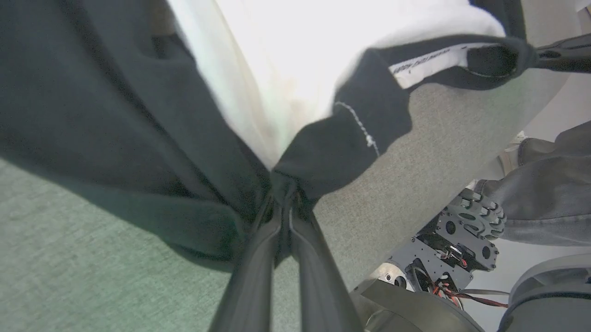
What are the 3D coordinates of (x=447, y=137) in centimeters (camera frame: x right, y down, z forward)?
(12.7, -1.9, 18.5)

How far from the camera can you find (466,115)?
0.636 ft

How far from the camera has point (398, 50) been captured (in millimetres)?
135

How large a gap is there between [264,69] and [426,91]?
0.422 ft

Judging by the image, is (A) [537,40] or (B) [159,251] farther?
(A) [537,40]

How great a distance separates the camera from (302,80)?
4.77 inches

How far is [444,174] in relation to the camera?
18.8 cm

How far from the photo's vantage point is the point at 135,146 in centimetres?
9.8

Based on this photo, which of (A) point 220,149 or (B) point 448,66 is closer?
(A) point 220,149

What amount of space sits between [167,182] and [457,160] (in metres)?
0.220

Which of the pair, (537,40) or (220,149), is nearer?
(220,149)

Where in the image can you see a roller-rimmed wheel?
(471, 226)

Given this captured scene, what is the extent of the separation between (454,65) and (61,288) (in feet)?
0.833

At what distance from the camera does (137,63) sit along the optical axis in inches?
3.61

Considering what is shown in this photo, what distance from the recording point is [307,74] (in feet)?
0.400

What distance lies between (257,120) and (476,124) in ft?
0.674

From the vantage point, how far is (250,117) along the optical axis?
113 millimetres

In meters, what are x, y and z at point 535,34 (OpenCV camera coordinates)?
(0.258, -0.135, 0.225)
